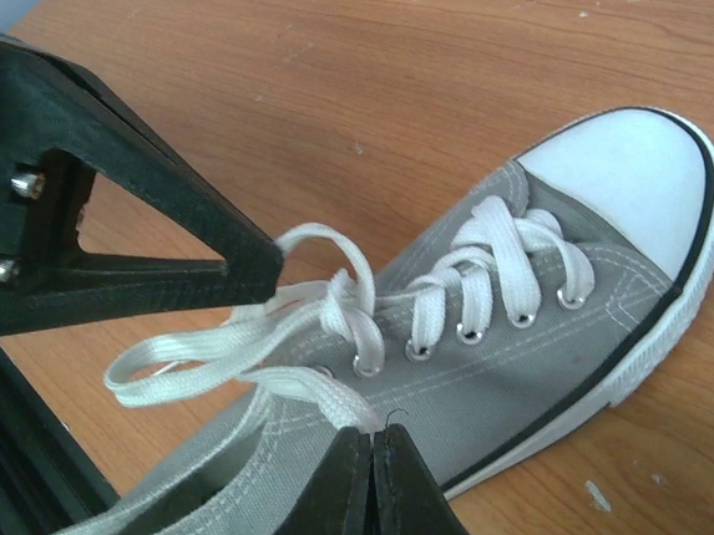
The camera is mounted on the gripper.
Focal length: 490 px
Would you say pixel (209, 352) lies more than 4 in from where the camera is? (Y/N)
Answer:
Y
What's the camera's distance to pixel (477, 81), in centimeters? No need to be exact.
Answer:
approximately 26 cm
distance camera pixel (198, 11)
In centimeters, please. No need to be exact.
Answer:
approximately 39 cm
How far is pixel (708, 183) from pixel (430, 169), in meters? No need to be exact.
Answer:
approximately 0.12 m
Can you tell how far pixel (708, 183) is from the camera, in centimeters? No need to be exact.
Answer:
approximately 16 cm
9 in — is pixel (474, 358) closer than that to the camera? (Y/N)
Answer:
Y
